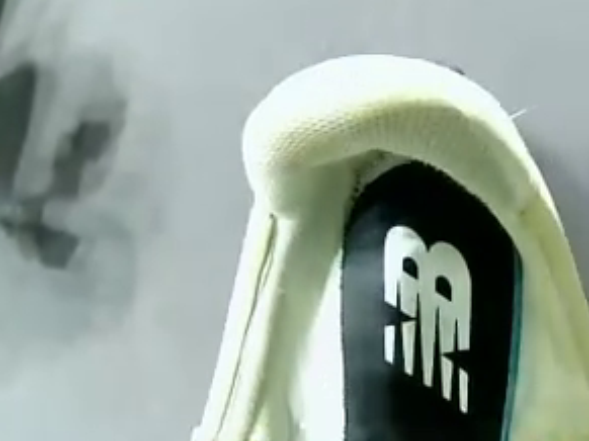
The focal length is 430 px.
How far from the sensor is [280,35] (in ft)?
0.670

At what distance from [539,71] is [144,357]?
234 mm

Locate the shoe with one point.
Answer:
[377,110]

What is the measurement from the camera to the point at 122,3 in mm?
251

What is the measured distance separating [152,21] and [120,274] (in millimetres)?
149

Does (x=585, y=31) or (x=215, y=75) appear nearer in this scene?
(x=585, y=31)

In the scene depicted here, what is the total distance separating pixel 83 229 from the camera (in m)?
0.231

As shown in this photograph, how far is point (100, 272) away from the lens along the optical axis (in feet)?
0.730

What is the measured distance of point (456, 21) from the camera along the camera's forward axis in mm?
177

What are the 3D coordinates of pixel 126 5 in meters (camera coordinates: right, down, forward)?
(-0.123, -0.146, 0.249)

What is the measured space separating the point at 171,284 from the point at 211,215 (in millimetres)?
39

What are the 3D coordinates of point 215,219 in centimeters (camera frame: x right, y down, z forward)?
(-3.7, -0.1, 20.1)

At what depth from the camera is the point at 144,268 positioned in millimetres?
212

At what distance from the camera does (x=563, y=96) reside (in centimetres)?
15.7

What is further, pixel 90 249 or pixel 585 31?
pixel 90 249

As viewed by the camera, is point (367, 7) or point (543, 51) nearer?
point (543, 51)

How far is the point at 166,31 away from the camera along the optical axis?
0.756 ft
